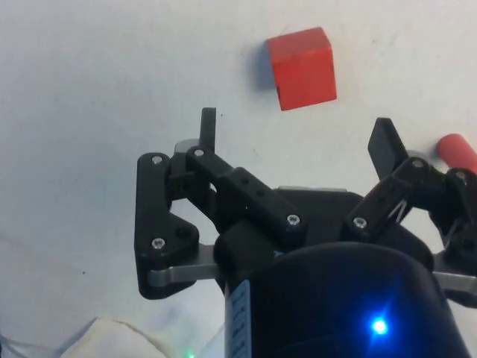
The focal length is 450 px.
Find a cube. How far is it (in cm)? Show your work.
Pixel: (300, 68)
Edge pixels: (296, 32), (311, 104)
Apparent size = √((311 − 296)² + (104 − 32)²) = 74 px
Actual size ≈ 6.5 cm
Depth = focal length × actual size / apparent size = 450 × 6.5 / 74 = 39.5 cm
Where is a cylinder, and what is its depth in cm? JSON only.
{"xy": [455, 152], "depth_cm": 45.4}
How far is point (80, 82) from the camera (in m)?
0.428
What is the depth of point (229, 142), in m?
0.469
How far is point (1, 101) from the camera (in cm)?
43.9
